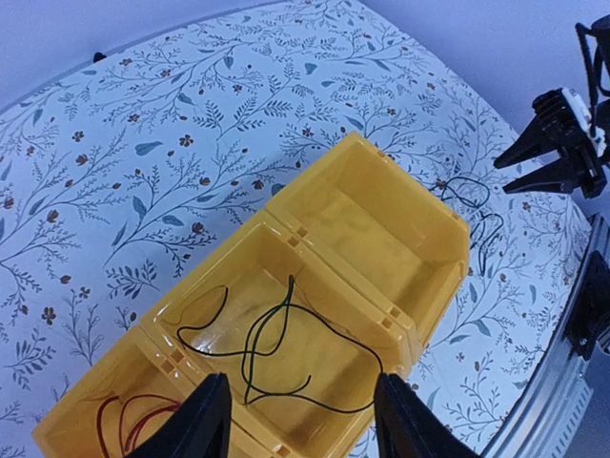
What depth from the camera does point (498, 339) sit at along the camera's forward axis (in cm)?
30.8

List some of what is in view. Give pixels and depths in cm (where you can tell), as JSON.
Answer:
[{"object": "red cable", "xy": [142, 423]}, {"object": "yellow bin", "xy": [457, 222], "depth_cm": 26.8}, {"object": "thin green cable", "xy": [290, 288]}]

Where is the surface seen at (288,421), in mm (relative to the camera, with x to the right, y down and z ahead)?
(-11, 165, 239)

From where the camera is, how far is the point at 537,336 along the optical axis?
318 millimetres

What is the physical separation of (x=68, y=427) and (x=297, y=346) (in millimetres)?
204

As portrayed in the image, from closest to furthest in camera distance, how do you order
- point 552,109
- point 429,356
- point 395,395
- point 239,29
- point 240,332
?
point 395,395
point 552,109
point 240,332
point 429,356
point 239,29

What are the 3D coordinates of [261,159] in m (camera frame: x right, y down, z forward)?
(-0.044, -0.071, 0.350)

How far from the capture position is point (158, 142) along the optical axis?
336 millimetres

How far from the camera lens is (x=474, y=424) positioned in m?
0.261

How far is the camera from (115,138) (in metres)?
0.328

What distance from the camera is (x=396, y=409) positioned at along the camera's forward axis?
0.239 ft

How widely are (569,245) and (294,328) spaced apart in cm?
45.6

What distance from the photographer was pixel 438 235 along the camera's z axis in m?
0.292

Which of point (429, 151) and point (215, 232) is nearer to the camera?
point (215, 232)

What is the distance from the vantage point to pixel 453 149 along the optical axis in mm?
422

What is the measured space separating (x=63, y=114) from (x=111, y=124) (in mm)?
84

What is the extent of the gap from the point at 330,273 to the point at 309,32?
44.1 centimetres
